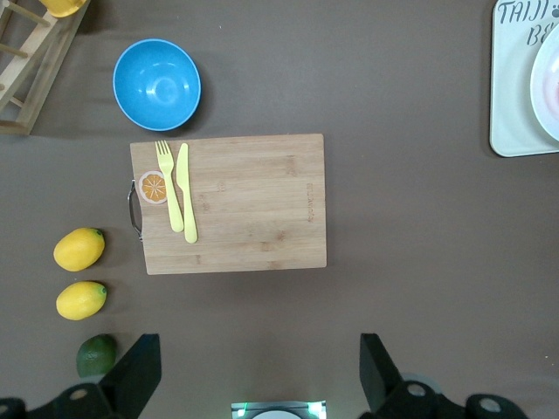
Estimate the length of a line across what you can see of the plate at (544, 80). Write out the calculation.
Actual span ≈ 14.3 cm
Edges: (544, 40), (544, 129)
Span in pixels = 129 - 40 = 89 px
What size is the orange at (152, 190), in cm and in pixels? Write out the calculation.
Actual span ≈ 5.5 cm
Edges: (152, 171), (152, 202)
Span in pixels = 202 - 171 = 31 px
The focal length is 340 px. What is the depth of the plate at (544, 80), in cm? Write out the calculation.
Distance = focal length · actual span / span in pixels = 340 · 14.3 / 89 = 54.6 cm
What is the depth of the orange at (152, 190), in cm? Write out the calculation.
Distance = focal length · actual span / span in pixels = 340 · 5.5 / 31 = 60.3 cm
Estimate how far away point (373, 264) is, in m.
0.63
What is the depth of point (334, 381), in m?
0.68
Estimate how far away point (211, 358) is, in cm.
66.3
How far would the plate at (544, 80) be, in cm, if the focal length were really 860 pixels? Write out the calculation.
Distance = focal length · actual span / span in pixels = 860 · 14.3 / 89 = 138.2 cm
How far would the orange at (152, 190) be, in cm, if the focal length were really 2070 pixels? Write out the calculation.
Distance = focal length · actual span / span in pixels = 2070 · 5.5 / 31 = 367.3 cm
